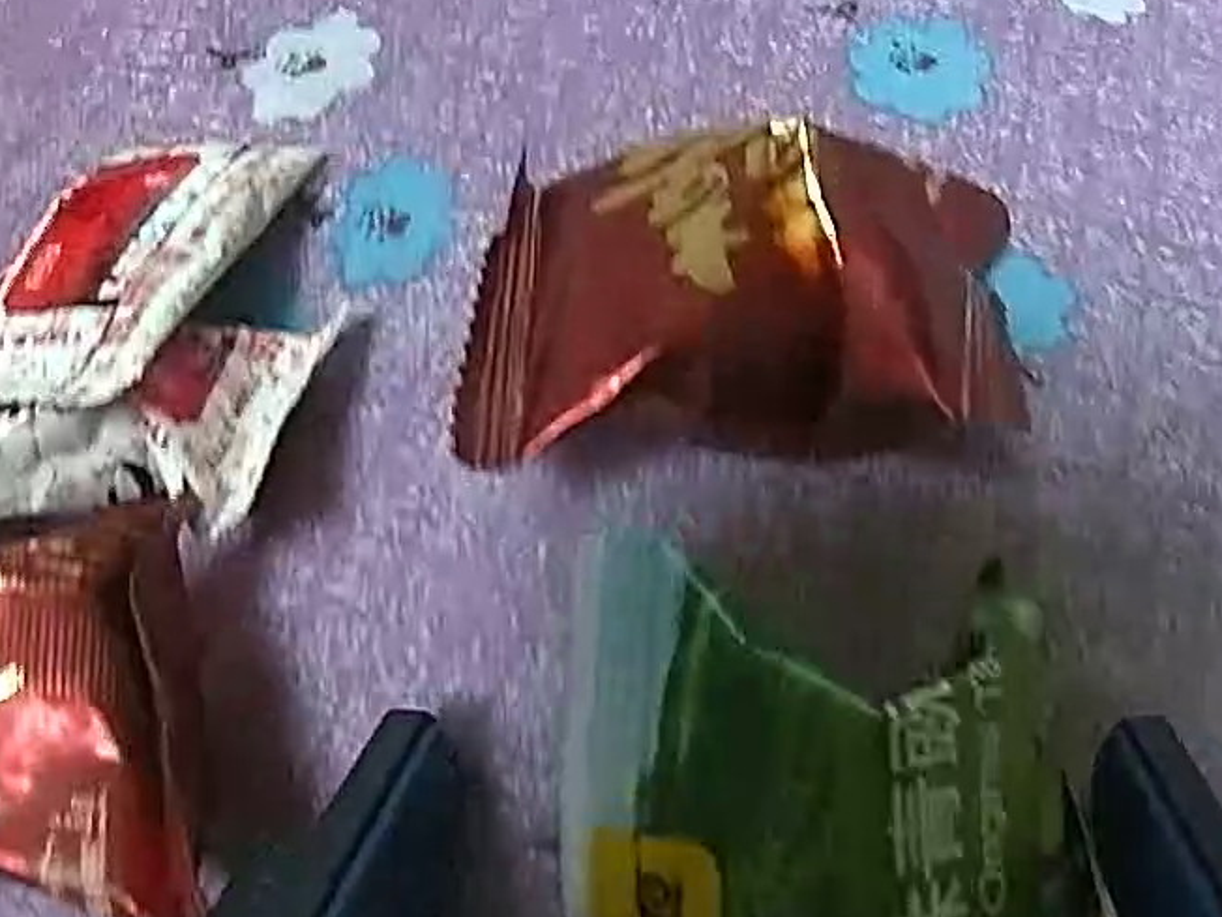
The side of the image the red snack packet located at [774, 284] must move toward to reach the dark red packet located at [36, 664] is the left.
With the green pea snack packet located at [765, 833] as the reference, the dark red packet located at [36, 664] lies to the left in the picture.
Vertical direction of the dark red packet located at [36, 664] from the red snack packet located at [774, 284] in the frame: down
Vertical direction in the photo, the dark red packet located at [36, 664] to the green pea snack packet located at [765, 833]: down.
